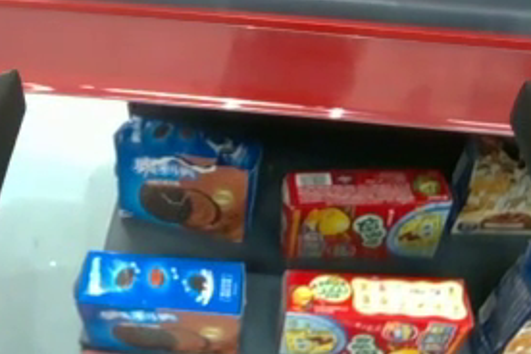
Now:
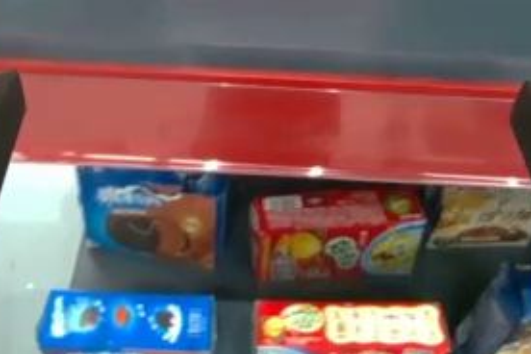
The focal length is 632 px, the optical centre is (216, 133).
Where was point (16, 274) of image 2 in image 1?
[39, 251]
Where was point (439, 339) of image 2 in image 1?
[463, 314]
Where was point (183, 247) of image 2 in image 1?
[214, 219]
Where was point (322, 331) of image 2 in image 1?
[349, 302]
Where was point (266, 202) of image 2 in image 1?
[298, 178]
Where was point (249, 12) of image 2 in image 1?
out of view
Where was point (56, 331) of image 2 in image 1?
[93, 289]
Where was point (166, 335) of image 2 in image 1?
[198, 298]
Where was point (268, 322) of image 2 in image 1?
[297, 290]
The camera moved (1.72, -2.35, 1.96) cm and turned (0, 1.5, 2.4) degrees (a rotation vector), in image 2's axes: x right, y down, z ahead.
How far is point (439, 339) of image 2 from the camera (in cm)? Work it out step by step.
Match in image 1: (463, 314)
Lens distortion: small
With the camera's turn undone = (463, 314) rotated by (0, -1.5, -2.4) degrees = (451, 302)
Shift in y = 302 - 339 = -37 px
Pixels from centre = 302 - 133 = 169 px
Depth = (focal length * move down - pixels from centre * move ahead) / shift = (632 * (-2.35) - 169 * 1.96) / (-37) = (-1485.2 - 331.24) / (-37) = -1816.44 / (-37) = 49.1 cm
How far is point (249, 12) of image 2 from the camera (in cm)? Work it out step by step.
Match in image 1: out of view, so can't triangulate
Depth ~ 24.0 cm
